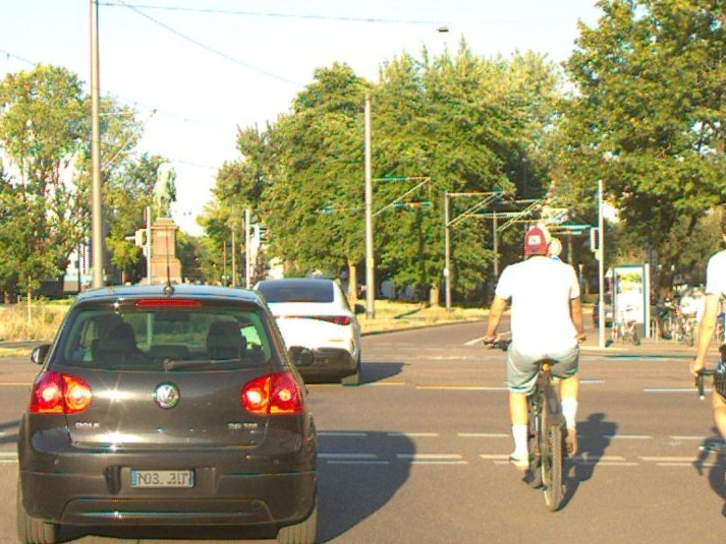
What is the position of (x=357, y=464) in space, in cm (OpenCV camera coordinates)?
(-4, 148, 1327)

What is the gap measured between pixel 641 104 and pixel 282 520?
46.7m

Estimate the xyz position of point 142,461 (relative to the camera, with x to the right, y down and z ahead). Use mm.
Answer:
(-1167, 954, 8622)

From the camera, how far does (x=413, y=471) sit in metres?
13.0

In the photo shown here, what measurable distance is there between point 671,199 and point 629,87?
10408 millimetres

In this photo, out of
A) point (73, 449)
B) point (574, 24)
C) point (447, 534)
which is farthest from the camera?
point (574, 24)

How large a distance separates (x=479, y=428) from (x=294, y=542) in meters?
7.34

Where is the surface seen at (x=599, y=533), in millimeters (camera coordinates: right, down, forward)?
(1427, 1513, 10103)

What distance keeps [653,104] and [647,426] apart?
123 feet

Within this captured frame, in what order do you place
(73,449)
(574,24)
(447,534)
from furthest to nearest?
(574,24), (447,534), (73,449)

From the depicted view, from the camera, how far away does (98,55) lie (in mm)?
53832

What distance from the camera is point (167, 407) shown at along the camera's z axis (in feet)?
28.1

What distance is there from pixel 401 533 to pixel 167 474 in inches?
73.4

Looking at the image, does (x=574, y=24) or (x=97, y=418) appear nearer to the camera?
(x=97, y=418)

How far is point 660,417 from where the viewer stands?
18.1 metres

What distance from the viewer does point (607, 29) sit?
6192 cm

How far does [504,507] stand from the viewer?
1118 cm

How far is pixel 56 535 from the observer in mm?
8898

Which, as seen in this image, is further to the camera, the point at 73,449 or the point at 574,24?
the point at 574,24

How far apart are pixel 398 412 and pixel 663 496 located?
6.79 meters

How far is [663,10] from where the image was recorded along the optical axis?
55359 millimetres

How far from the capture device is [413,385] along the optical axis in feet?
73.9

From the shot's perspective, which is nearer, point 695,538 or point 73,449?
point 73,449
